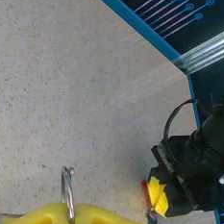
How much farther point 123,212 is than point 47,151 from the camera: 69 mm.
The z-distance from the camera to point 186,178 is 469 mm.
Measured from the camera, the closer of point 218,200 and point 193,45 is point 218,200.
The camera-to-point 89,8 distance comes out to 665 mm.
